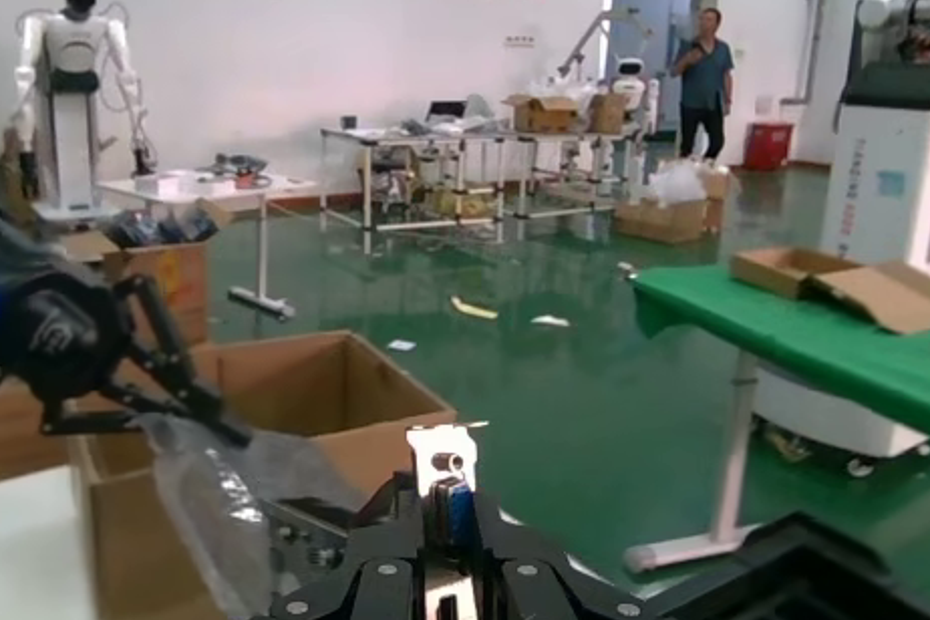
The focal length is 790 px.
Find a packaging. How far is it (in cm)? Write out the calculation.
Position in the image: (538, 113)
Edge pixels: (514, 114), (576, 114)
Span in pixels = 576 - 514 = 62 px
True span ≈ 40.1 cm
Depth = focal length × true span / span in pixels = 790 × 40.1 / 62 = 511.0 cm
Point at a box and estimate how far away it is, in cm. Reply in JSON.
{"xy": [329, 389], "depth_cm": 89.0}
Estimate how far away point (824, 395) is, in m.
2.211
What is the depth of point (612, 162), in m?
5.957
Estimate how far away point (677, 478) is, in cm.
230.4
